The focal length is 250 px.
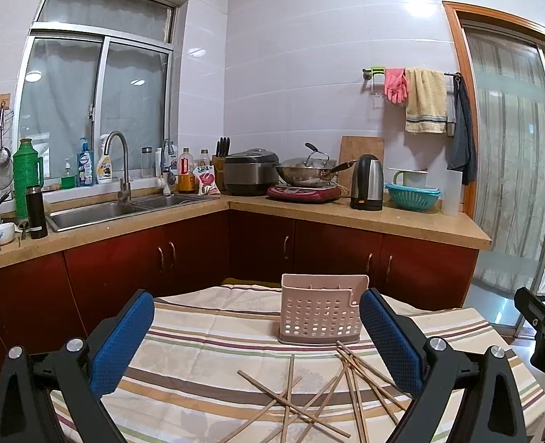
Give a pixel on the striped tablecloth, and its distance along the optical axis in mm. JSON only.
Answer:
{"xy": [185, 365], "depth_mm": 414}

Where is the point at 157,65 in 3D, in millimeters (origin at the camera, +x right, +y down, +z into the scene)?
(-843, -1178, 1453)

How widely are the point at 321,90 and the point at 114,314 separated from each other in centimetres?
161.9

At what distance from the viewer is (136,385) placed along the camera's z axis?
1.100ft

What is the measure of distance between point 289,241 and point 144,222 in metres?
0.592

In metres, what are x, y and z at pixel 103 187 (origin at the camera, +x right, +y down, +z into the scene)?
(-0.929, -0.191, 1.136)

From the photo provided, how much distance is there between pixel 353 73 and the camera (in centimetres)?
126.7

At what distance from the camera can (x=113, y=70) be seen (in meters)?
1.167

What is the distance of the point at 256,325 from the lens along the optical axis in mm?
566

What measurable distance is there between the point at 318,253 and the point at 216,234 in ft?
1.603

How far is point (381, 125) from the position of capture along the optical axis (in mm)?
1262

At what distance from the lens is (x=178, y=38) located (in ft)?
4.546

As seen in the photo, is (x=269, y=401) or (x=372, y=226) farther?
(x=372, y=226)

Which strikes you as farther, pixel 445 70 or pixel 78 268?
pixel 445 70

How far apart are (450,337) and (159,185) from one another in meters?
1.553

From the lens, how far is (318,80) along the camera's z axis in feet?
4.588

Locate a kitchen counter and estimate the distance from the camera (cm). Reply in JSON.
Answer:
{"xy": [338, 212], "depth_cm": 95.9}

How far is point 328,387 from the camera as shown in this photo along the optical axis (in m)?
0.376

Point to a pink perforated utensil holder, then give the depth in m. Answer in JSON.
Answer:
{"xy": [319, 310], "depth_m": 0.474}

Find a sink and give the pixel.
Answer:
(95,213)

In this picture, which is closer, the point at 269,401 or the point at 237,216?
the point at 269,401
